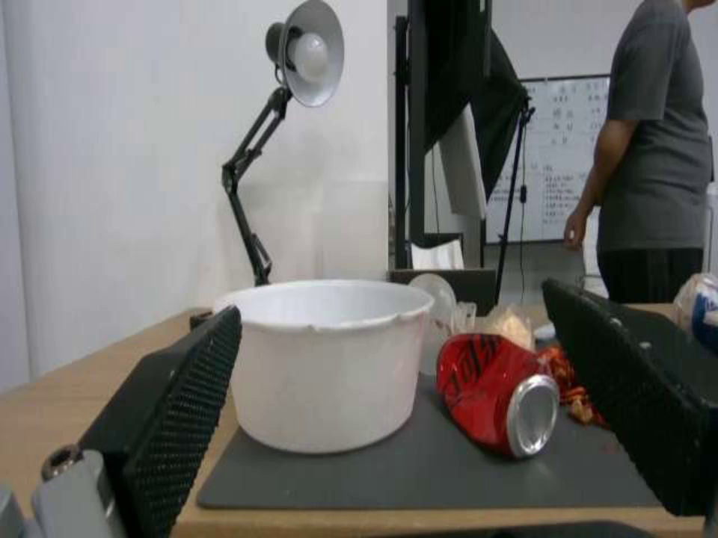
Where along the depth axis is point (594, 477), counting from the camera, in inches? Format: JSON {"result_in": 10.6}
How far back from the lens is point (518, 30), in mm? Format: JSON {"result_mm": 2557}
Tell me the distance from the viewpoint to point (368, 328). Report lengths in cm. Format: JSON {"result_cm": 28.3}
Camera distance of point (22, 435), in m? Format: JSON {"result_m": 0.343}
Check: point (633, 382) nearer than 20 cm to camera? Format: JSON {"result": true}
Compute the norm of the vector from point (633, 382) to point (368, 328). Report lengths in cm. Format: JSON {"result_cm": 20.9}
